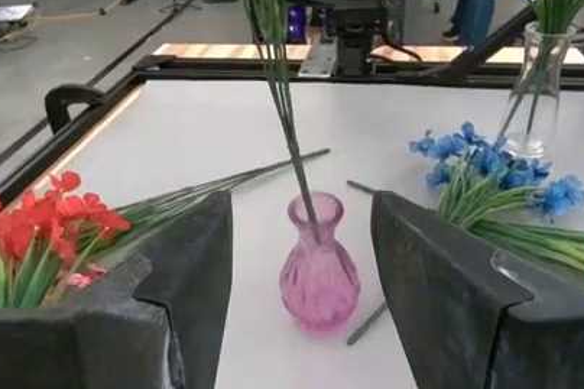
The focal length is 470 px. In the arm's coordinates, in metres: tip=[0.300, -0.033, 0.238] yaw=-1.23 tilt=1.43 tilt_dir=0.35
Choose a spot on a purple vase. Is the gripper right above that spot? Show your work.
Purple vase: at (320, 282)
Going straight down, the gripper lands: below the picture
Error right in the picture ≈ 0.023 m
Error up in the picture ≈ 0.157 m
Picture right, in the arm's axes = (cos(yaw), sin(yaw)) = (cos(-1.23), sin(-1.23)) = (0.334, -0.942)
Picture up, in the arm's axes = (-sin(yaw), cos(yaw)) = (0.942, 0.334)
Move = error right · picture right + error up · picture up = 0.023 · (0.334, -0.942) + 0.157 · (0.942, 0.334) = (0.156, 0.031) m
Goal = tip + move = (0.300, -0.033) + (0.156, 0.031) = (0.456, -0.002) m
Distance to move = √(0.156² + 0.031²) = 0.159 m
Lined up (within 0.02 m)? 0.159 ≥ 0.02, so no
